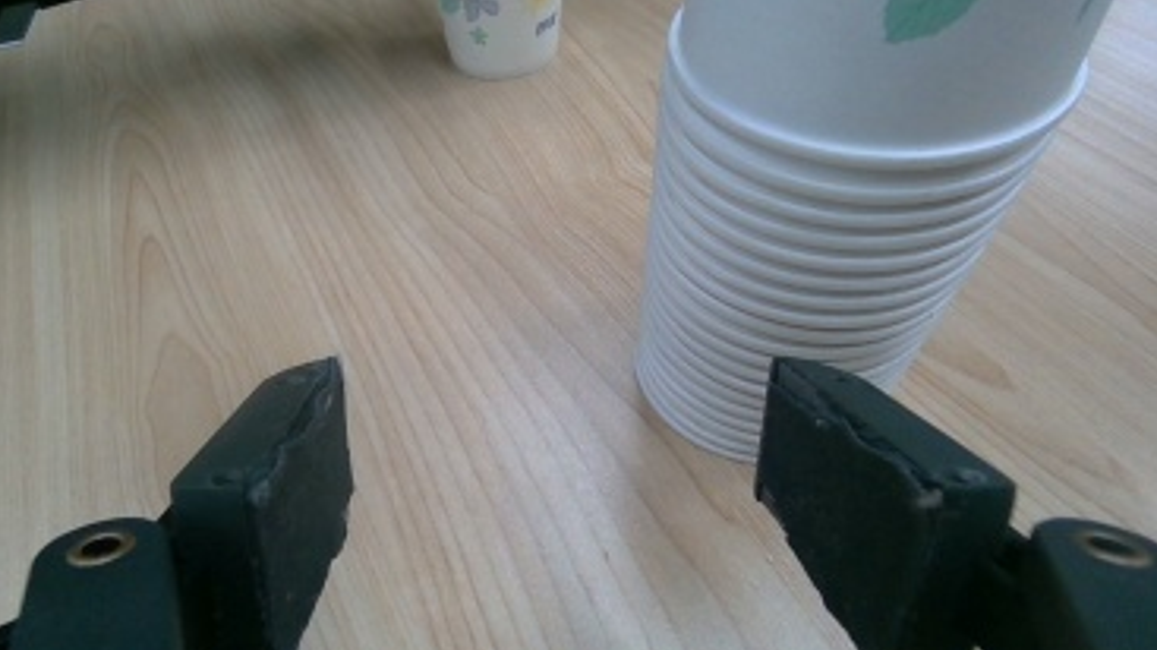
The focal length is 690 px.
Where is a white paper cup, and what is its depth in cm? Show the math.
Position in the image: (502, 23)
Edges: (446, 34), (559, 34)
Span in the image = 559 - 446 = 113 px
Physical span ≈ 5.2 cm
Depth = focal length × physical span / span in the image = 690 × 5.2 / 113 = 31.8 cm
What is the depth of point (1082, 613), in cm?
5.5
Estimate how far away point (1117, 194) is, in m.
0.237
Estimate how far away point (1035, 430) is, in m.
0.187
